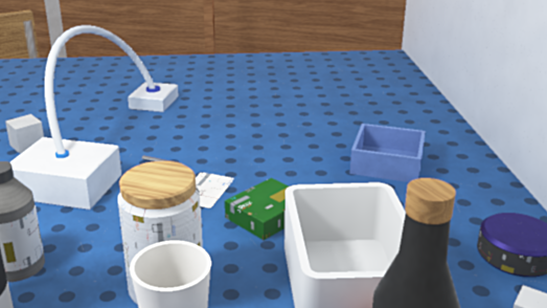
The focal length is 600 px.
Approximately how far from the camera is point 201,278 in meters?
0.510

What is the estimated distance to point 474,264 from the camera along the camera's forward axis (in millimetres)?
715

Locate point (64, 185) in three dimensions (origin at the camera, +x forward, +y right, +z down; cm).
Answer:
(79.2, -28.2, 4.3)

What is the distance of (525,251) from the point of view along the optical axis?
0.682 m

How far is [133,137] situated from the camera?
3.305ft

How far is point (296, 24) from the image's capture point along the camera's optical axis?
282.1 centimetres

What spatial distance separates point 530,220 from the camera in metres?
0.735

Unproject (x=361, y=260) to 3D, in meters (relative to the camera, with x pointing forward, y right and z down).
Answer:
(0.712, 0.100, 0.122)

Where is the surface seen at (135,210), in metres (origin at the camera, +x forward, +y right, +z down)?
(0.576, -0.134, 0.054)

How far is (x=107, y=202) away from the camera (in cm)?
82.0

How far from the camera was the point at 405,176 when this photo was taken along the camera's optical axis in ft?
2.891

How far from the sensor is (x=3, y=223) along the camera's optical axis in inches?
24.83
